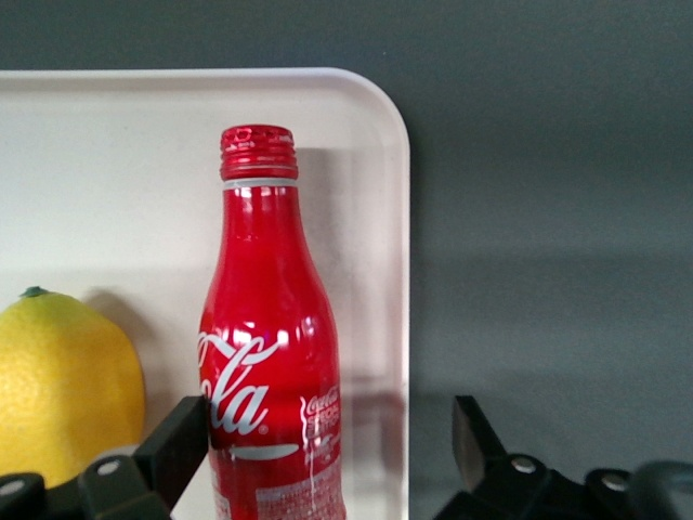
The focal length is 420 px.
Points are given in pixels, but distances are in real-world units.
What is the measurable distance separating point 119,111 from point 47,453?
0.451ft

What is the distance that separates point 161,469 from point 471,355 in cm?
13.4

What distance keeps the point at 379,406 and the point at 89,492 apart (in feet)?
0.412

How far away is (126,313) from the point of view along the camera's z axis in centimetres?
18.8

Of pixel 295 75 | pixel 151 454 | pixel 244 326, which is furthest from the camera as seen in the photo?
pixel 295 75

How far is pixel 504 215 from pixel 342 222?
0.238 ft

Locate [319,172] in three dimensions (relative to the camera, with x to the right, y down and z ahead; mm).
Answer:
(-14, -39, 184)

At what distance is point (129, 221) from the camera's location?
7.30 inches

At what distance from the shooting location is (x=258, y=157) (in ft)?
0.451

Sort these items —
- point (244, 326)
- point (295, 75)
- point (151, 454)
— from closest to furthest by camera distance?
1. point (151, 454)
2. point (244, 326)
3. point (295, 75)

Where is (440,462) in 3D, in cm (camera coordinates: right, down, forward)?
(4.1, 9.4, 19.4)

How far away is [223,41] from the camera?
0.181 m

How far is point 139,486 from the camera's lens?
0.088m

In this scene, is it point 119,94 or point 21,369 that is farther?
point 119,94

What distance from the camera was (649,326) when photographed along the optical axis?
0.191 metres

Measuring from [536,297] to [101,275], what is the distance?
0.197m

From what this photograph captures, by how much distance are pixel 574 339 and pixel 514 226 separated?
59mm

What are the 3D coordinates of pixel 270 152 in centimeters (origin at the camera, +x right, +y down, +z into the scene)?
(-2.7, -3.6, 13.9)

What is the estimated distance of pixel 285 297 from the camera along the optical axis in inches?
5.35

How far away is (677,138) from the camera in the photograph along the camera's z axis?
0.186 meters

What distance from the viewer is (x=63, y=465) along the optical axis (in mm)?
141

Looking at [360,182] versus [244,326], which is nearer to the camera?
[244,326]

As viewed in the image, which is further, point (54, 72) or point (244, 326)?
point (54, 72)
